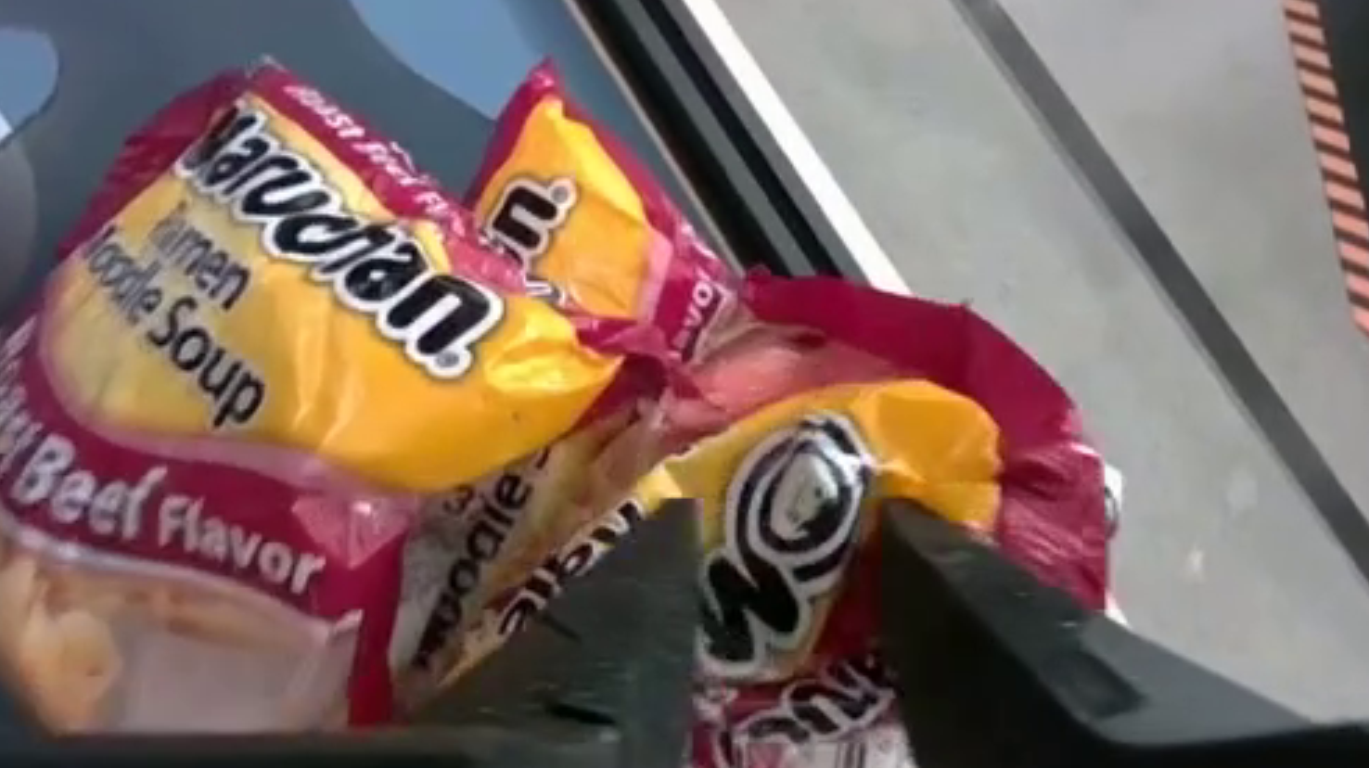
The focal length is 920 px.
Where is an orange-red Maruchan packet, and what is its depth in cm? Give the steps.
Position in the image: (285, 360)
Endpoints: (39, 712), (441, 189)
Span in the image = √((441 - 39)² + (712 - 189)²) = 660 px
Physical span ≈ 8.4 cm
Distance = focal length · physical span / span in the image = 920 · 8.4 / 660 = 11.7 cm
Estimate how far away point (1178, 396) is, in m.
1.35
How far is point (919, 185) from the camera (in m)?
1.35
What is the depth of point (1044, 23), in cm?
157.2
